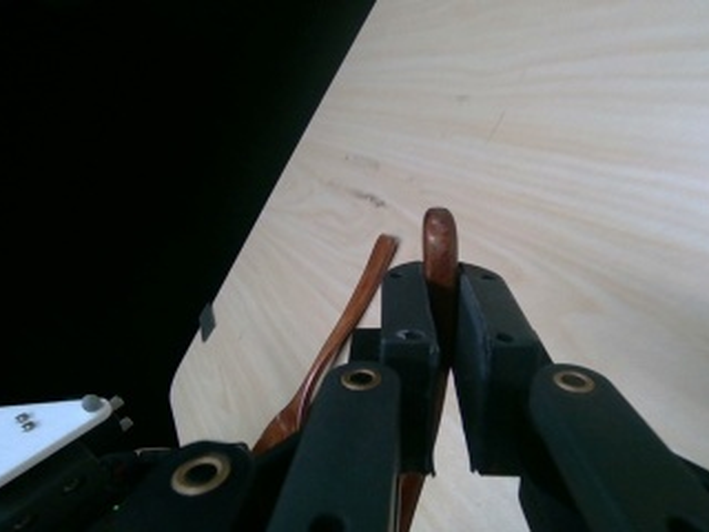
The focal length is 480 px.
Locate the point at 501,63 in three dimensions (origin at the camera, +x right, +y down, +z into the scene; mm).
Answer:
(87, -120, 279)

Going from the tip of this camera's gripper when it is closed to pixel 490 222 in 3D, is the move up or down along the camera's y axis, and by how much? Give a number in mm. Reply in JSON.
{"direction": "up", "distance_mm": 28}

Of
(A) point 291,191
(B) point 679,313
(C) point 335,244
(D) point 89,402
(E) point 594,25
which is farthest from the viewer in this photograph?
(A) point 291,191

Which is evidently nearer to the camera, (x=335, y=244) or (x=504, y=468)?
(x=504, y=468)

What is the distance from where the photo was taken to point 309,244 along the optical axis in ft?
1.265

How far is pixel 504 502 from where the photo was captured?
17.5cm

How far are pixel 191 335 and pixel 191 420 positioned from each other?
14.8 cm

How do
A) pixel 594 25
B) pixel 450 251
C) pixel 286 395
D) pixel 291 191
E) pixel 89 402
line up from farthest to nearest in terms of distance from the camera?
pixel 291 191 → pixel 286 395 → pixel 594 25 → pixel 89 402 → pixel 450 251

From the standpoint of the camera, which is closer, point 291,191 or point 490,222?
point 490,222

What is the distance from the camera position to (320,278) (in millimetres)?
350

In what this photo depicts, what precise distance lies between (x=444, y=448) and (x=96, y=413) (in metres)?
0.143

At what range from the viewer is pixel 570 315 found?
182 mm

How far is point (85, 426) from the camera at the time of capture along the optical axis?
19.4 cm

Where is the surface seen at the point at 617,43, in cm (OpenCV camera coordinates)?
(12.2, -10.4, 21.5)

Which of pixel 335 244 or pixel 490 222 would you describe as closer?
pixel 490 222

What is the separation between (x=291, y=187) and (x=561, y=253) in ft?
1.019

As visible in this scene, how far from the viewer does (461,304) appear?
0.094 m

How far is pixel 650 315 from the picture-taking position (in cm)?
15.8

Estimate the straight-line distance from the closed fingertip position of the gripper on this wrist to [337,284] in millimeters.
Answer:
218

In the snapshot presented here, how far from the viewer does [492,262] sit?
22.4cm

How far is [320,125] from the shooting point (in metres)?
0.467

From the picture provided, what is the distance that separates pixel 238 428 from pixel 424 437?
0.311 metres

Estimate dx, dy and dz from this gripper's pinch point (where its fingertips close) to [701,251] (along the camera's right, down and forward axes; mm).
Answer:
(99, -11, 41)

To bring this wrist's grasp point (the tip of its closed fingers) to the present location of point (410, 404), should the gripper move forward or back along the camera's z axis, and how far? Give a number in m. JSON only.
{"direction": "back", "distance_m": 0.036}

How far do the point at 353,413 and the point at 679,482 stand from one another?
0.120 ft

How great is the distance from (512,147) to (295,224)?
0.731ft

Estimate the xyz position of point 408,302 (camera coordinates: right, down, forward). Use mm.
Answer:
(10, 7, 89)
